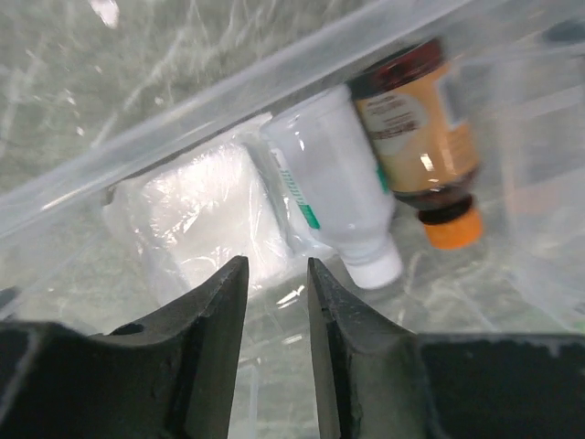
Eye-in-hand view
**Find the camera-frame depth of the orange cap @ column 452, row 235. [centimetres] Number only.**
17.8

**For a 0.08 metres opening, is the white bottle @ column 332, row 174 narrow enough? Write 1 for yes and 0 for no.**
1

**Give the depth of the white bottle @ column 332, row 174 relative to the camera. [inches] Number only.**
6.3

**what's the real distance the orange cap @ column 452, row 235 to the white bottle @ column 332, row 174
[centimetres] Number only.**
7.0

